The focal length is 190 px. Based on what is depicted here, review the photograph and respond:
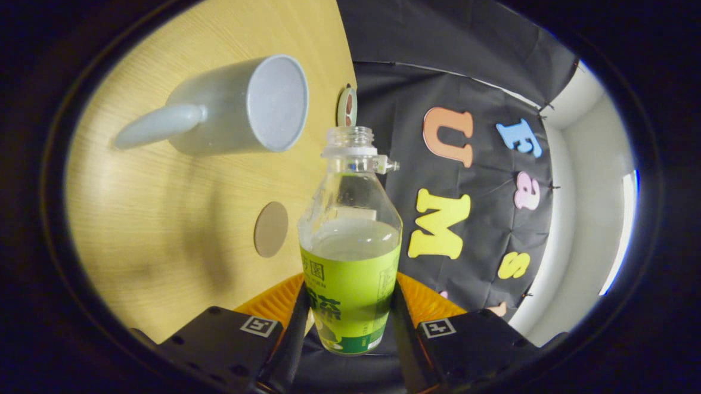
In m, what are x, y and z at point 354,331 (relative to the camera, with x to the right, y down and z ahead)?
(0.002, 0.109, 0.102)

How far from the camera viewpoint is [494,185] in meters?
0.785

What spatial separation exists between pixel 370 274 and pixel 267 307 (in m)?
0.065

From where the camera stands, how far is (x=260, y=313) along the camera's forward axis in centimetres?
7.8

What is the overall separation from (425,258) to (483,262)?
14.48 inches

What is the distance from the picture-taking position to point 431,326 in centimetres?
6.4

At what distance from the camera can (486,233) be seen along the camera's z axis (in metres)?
0.784

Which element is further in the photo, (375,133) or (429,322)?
(375,133)

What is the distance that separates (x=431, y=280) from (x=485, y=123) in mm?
987

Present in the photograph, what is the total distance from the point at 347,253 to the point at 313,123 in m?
0.466

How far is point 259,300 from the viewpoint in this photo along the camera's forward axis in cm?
9.1

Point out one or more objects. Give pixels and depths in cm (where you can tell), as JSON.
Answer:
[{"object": "green label", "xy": [351, 259], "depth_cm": 9.4}, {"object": "light wooden table", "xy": [163, 229]}, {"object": "long handle", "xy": [161, 124]}]

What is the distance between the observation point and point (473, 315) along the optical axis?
64 millimetres

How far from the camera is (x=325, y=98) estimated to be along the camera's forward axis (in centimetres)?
50.4

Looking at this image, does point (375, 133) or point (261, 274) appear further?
point (375, 133)

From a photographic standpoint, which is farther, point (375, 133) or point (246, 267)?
point (375, 133)

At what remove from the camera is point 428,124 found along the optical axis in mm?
790

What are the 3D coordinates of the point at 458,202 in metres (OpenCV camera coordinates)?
(0.507, 0.029, 0.800)
